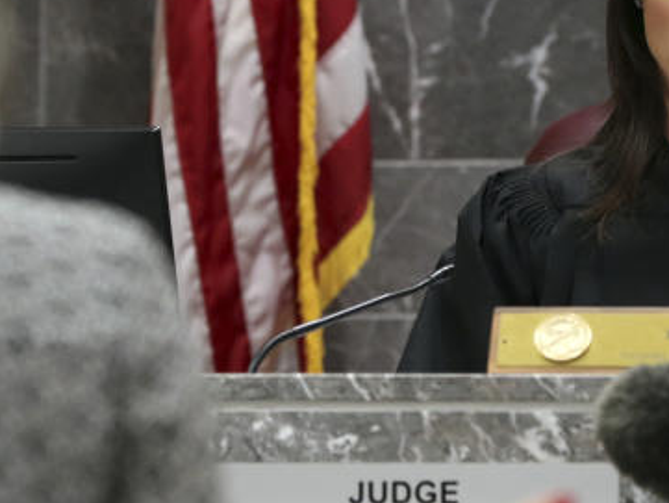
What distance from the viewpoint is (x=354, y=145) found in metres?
10.4

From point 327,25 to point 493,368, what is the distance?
14.8ft

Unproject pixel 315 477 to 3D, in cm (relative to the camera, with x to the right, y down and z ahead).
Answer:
(-2, 24, 541)

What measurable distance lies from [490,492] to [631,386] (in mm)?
906

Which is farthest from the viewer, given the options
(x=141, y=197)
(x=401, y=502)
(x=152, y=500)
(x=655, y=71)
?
(x=655, y=71)

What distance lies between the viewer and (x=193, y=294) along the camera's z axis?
10.1 metres

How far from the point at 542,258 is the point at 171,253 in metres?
1.14

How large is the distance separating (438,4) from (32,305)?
8.34 meters

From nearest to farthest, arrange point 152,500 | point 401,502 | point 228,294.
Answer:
point 152,500
point 401,502
point 228,294

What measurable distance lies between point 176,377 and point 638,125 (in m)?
4.98

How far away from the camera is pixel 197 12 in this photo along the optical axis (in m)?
10.3

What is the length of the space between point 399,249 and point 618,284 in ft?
11.6

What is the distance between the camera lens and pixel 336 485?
17.7 ft

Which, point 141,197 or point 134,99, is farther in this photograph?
point 134,99

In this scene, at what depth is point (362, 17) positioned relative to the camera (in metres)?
11.0

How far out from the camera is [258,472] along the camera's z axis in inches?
214

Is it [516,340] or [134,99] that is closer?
[516,340]

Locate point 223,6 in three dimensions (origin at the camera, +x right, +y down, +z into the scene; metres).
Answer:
(-0.23, -0.50, 10.35)

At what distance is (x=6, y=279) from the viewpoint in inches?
105

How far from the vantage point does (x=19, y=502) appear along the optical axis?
2636 mm

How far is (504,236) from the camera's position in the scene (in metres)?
7.63

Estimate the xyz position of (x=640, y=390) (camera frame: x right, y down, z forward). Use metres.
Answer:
(0.27, 0.12, 4.49)

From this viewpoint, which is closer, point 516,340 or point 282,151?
point 516,340
